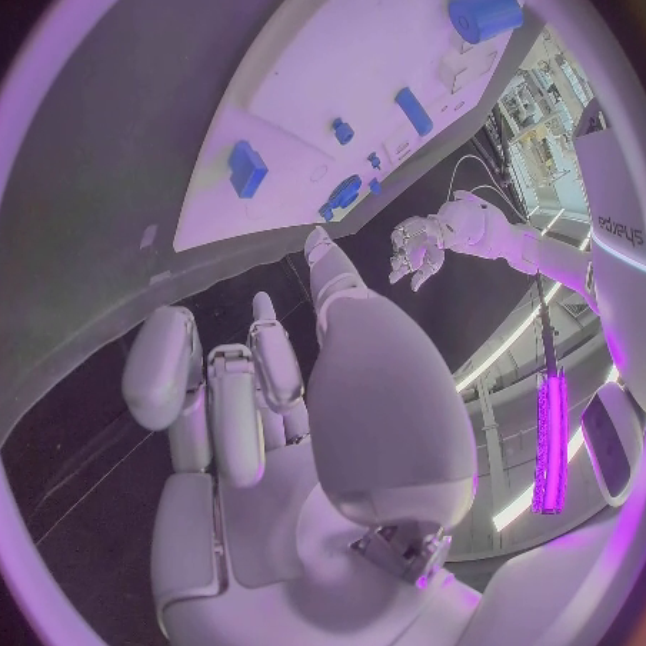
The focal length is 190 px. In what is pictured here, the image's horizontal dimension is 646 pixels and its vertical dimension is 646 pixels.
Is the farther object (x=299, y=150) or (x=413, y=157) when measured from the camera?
(x=413, y=157)

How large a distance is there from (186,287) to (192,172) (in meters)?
0.143

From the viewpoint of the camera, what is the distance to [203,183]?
0.345 ft

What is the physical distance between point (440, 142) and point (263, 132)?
476 mm

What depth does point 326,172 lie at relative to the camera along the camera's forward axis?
0.207 m

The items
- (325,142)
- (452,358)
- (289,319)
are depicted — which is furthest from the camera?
(452,358)

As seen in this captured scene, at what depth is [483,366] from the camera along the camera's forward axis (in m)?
1.755

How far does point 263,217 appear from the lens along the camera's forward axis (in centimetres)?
20.4

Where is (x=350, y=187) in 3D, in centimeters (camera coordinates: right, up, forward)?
(4.3, 16.5, 26.6)

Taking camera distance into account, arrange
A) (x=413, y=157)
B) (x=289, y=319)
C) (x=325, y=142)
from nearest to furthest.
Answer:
1. (x=325, y=142)
2. (x=413, y=157)
3. (x=289, y=319)

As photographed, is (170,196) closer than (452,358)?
Yes

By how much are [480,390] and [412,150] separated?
2.710 meters

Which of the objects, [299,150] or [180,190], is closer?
[180,190]

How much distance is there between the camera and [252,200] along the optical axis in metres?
0.161

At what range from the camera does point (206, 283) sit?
237 millimetres

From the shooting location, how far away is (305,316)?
3.181ft

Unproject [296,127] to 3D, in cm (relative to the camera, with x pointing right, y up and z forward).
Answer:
(-1.7, 10.3, 10.2)

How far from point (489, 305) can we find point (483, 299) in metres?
0.076

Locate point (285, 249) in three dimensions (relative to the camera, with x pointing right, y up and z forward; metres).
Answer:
(-0.076, 0.119, 0.374)

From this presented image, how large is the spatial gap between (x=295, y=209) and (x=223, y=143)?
0.514 feet

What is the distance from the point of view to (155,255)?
12.1 centimetres

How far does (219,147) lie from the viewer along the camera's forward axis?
0.091 m

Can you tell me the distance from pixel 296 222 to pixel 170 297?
19.6 cm
